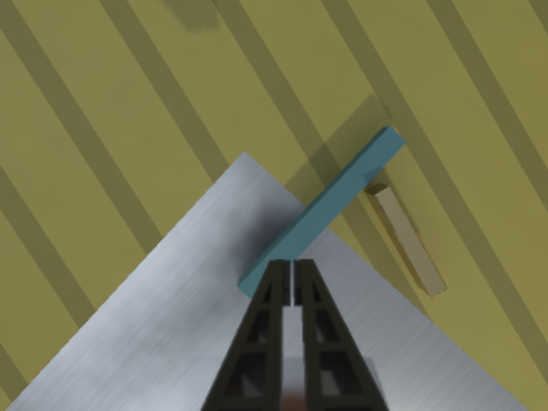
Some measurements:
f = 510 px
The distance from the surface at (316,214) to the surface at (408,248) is 45 mm.
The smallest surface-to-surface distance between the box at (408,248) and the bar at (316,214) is 4 mm.
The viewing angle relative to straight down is 7°.
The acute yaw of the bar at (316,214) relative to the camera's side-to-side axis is 46°.
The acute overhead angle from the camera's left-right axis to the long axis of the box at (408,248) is 60°.
